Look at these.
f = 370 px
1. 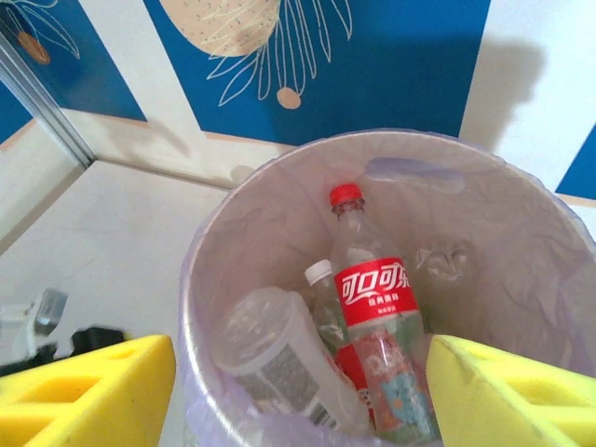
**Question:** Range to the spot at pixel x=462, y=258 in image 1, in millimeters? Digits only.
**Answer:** 328

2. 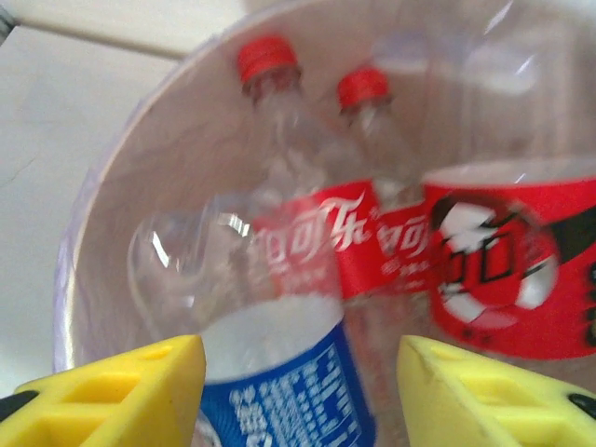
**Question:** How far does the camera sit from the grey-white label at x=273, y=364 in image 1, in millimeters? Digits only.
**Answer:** 233

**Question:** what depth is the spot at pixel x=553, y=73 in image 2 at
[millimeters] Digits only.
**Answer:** 196

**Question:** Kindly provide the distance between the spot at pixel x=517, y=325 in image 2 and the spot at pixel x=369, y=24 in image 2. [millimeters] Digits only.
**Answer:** 176

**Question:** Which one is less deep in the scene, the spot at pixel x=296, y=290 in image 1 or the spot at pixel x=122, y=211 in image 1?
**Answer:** spot at pixel x=296, y=290 in image 1

